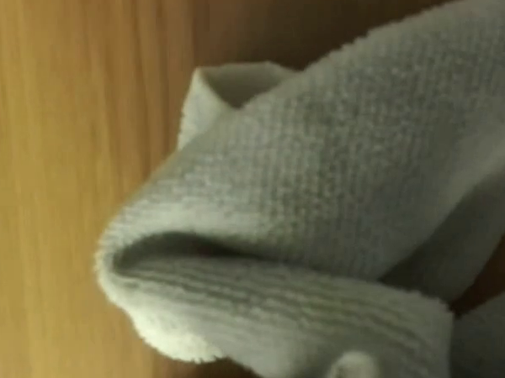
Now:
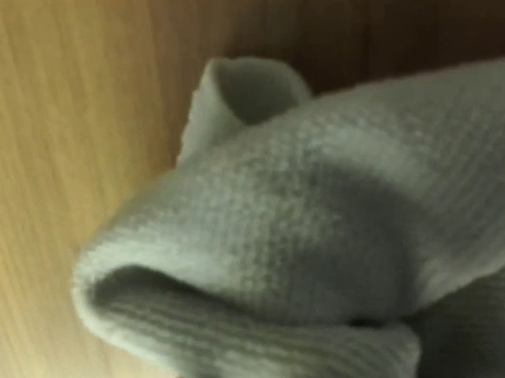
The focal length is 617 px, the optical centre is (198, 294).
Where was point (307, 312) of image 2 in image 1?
moved
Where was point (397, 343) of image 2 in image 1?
moved
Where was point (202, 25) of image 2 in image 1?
out of view
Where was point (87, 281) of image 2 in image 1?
moved
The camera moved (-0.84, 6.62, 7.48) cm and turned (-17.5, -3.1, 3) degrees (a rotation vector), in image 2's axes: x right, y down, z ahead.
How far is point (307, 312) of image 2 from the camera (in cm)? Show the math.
Match in image 1: it moved, so can't triangulate
Depth ≈ 12.6 cm
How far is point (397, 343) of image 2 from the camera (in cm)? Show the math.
Match in image 1: it moved, so can't triangulate
Depth ≈ 12.2 cm
